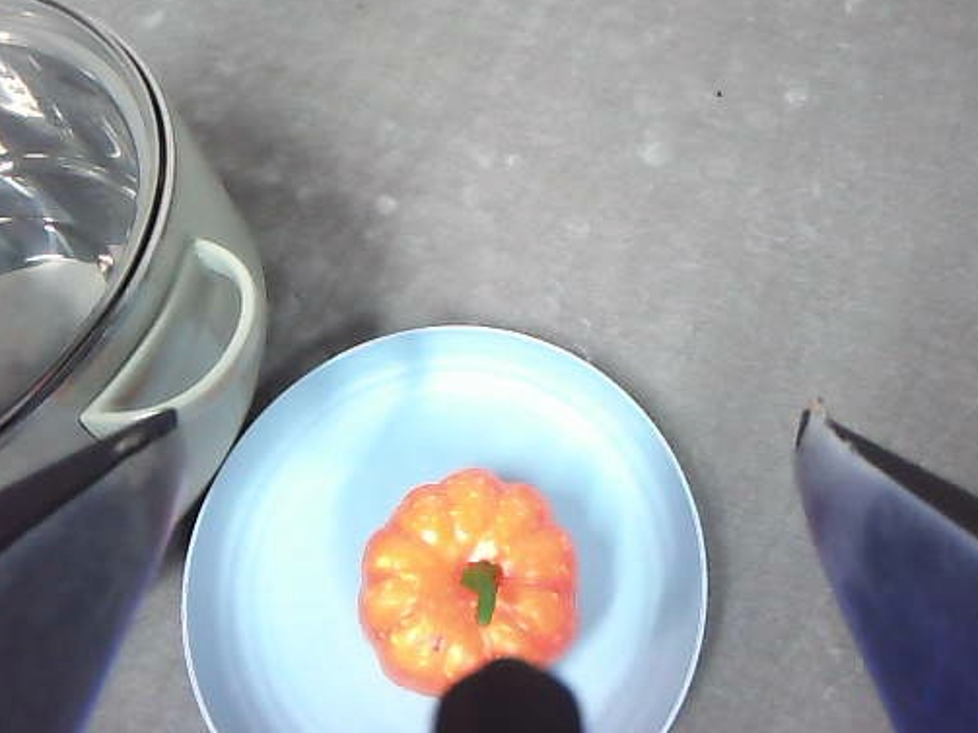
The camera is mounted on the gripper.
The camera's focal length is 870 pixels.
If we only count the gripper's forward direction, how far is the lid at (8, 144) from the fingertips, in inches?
10.8 inches.

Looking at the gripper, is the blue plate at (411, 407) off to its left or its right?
My answer: left.

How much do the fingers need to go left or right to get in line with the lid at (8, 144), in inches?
Close to 8.6 inches left.

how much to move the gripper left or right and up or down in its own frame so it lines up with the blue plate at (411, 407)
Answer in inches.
Shift 1.4 inches left and 5.1 inches down.

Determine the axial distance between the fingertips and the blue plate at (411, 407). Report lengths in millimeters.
229 millimeters ahead.

